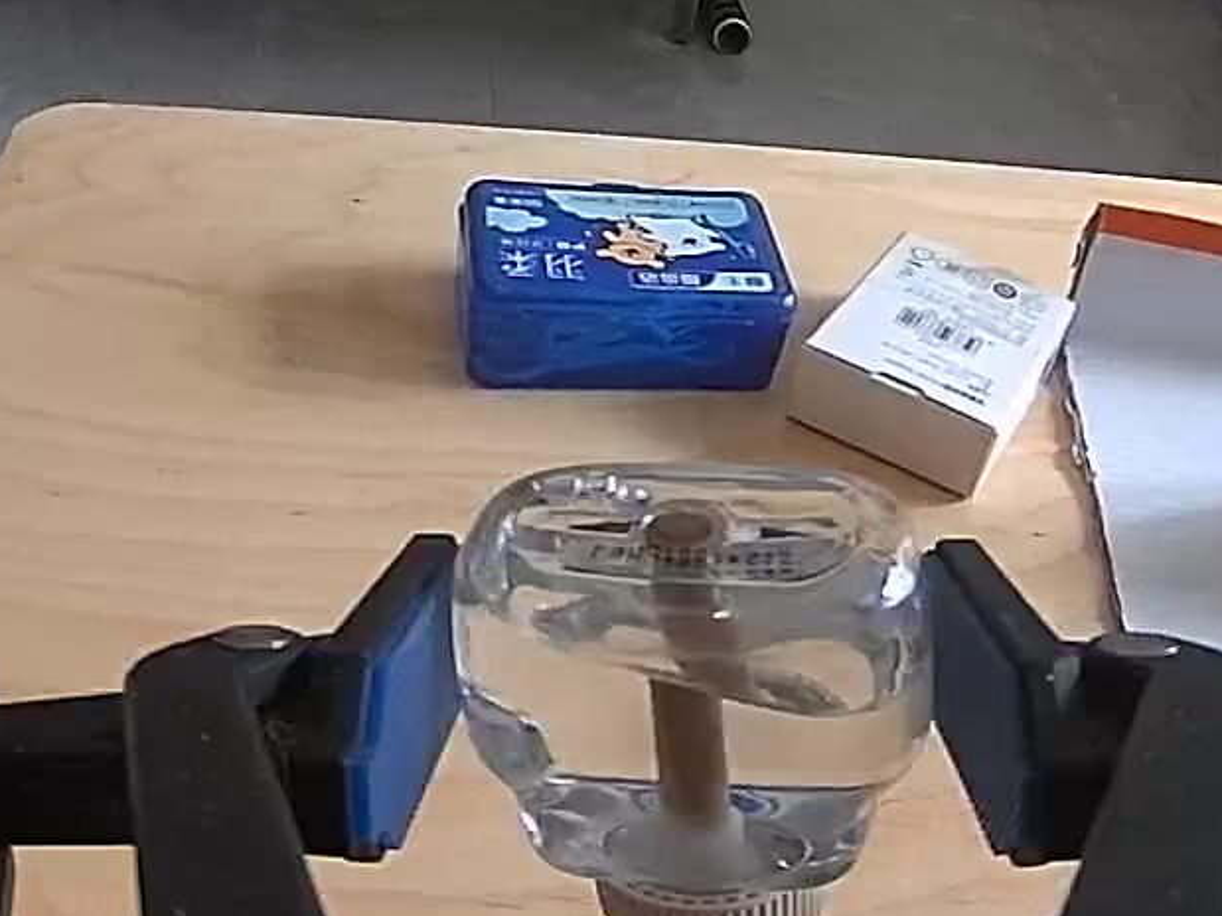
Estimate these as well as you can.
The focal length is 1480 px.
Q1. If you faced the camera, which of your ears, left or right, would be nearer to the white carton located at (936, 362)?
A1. Left

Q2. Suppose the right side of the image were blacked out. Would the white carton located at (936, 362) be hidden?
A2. Yes

